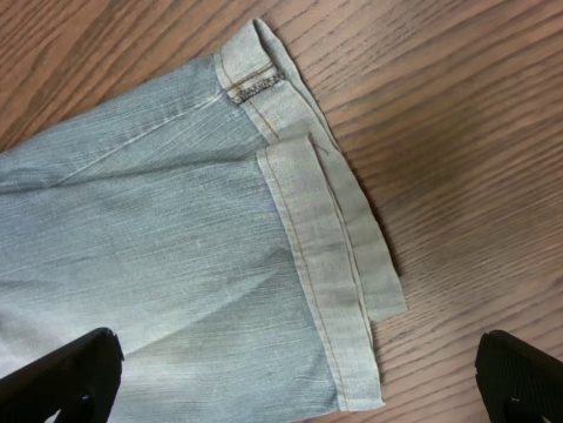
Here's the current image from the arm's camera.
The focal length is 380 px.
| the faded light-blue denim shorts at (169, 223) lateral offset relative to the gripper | 0.092 meters to the left |
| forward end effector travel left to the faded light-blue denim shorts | 0.169 meters |
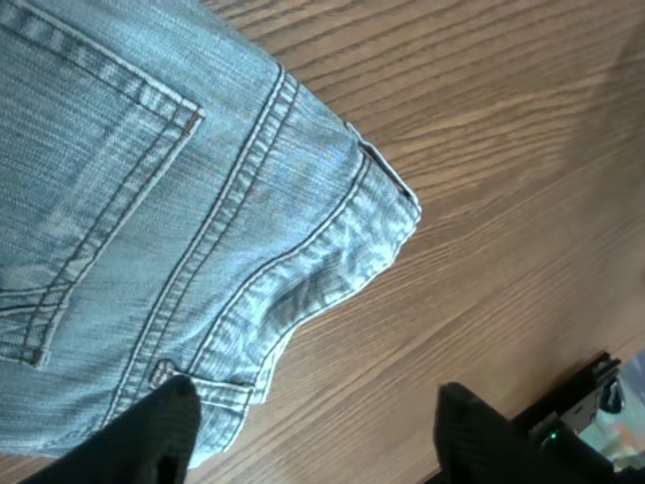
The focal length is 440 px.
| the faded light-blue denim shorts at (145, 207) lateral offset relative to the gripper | 0.074 meters to the left |
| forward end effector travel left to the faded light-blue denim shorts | 0.104 meters |
